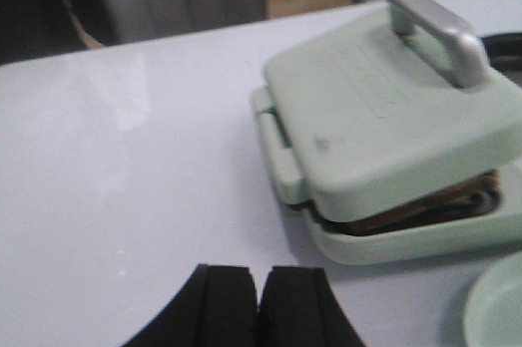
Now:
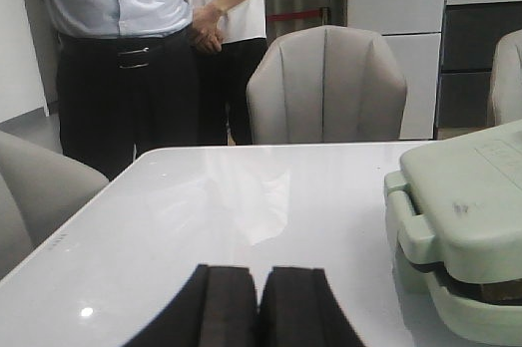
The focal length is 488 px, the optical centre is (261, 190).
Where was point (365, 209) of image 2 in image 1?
[240, 120]
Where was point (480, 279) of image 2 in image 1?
[347, 218]
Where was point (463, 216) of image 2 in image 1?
[325, 154]
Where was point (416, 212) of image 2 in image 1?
[285, 141]
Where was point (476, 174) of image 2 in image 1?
[335, 95]
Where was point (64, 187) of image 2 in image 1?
out of view
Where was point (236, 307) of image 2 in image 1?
on the gripper
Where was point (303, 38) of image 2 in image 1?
out of view
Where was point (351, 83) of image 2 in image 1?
out of view
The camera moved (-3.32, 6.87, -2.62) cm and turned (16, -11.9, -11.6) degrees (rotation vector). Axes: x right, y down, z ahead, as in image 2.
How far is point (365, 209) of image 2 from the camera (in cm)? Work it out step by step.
In image 1: (240, 120)
Lens distortion: small
Corrected for the turn = (240, 120) rotated by (-16, 11.9, 11.6) degrees = (343, 264)
Shift in y = 264 - 209 = 55 px
Pixels from centre = 264 - 190 = 74 px
Depth = (focal length * move down - pixels from centre * move ahead) / shift = (488 * 6.87 - 74 * (-2.62)) / 55 = (3352.56 - (-193.88)) / 55 = 3546.44 / 55 = 64.5 cm
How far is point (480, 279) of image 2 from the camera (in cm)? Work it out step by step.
In image 1: (347, 218)
Lens distortion: small
Corrected for the turn = (347, 218) rotated by (-16, 11.9, 11.6) degrees = (443, 397)
Shift in y = 397 - 279 = 118 px
Pixels from centre = 397 - 190 = 207 px
Depth = (focal length * move down - pixels from centre * move ahead) / shift = (488 * 6.87 - 207 * (-2.62)) / 118 = (3352.56 - (-542.34)) / 118 = 3894.9 / 118 = 33.0 cm
